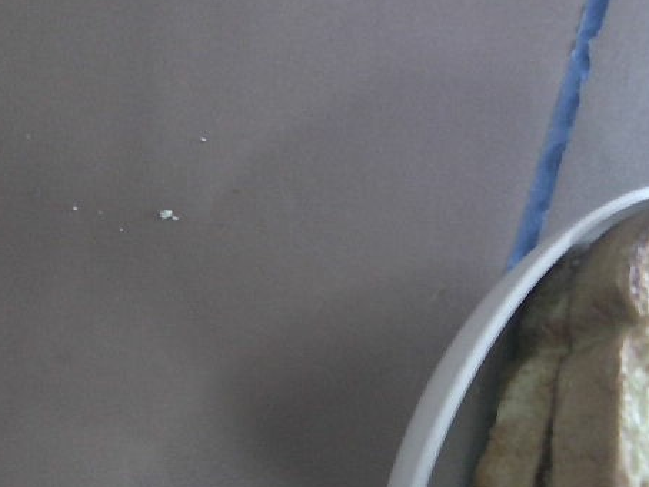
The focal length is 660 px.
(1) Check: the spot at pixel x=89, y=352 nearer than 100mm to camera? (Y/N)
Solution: N
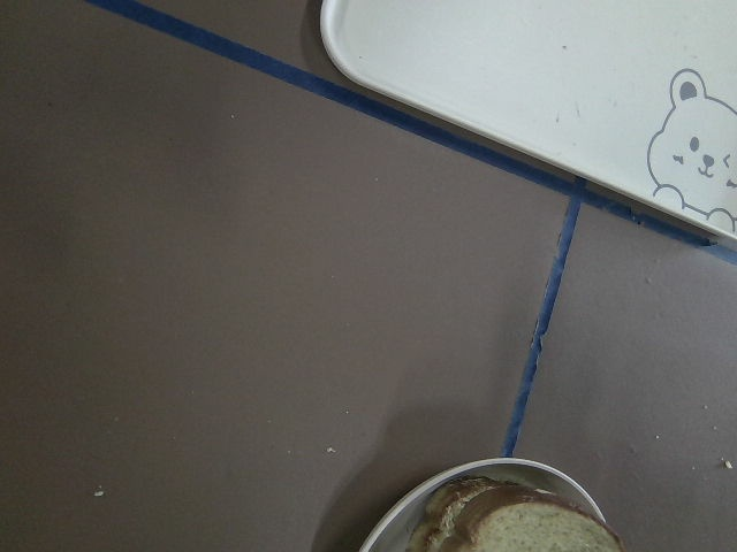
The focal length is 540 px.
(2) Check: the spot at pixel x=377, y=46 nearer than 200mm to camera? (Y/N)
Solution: N
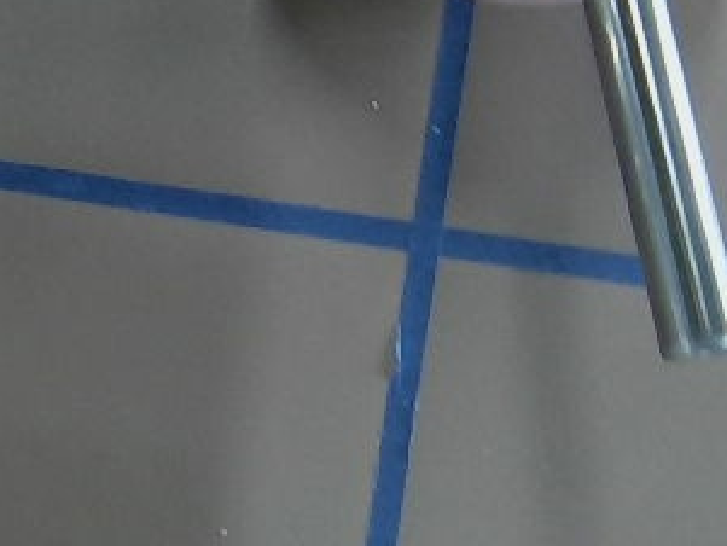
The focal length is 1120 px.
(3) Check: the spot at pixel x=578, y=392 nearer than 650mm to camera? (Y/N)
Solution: Y
